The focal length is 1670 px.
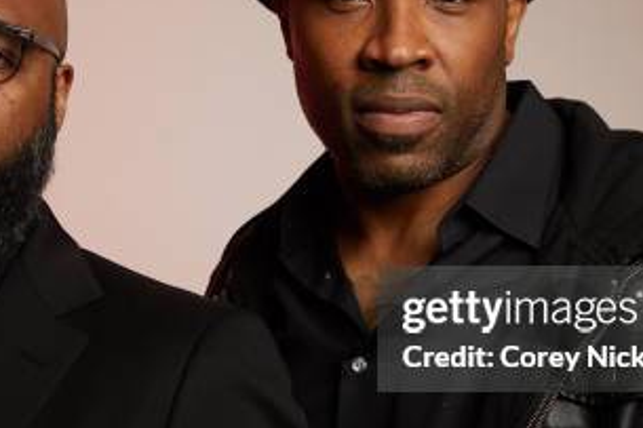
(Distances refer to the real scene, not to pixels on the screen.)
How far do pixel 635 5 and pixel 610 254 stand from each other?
2.41 m

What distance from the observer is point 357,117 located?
9.36ft

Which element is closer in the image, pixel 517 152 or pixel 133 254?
pixel 517 152

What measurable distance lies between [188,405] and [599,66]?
292 cm

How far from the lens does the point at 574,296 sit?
2762 mm

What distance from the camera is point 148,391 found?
2.35 meters

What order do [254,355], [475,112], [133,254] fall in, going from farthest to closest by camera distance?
[133,254], [475,112], [254,355]

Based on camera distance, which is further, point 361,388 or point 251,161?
point 251,161

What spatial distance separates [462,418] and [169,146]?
91.6 inches

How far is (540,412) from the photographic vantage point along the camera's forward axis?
266 cm

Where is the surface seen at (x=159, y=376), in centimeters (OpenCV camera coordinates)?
(-23, 23, 236)

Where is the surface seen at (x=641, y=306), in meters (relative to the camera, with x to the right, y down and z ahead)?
(0.52, 0.15, 2.73)

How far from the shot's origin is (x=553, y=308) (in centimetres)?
278

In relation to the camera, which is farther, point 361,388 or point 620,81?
point 620,81

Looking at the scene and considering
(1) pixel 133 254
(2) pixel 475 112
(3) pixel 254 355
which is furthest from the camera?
(1) pixel 133 254

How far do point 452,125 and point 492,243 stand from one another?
0.21 metres

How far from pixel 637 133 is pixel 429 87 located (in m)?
0.40

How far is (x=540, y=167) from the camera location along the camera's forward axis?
2942mm

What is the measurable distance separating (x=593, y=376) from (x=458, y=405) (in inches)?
8.8

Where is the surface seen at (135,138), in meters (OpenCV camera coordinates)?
(-0.54, -0.22, 4.88)

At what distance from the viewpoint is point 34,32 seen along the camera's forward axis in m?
2.49

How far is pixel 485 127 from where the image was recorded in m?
2.98

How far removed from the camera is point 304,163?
5.00 meters
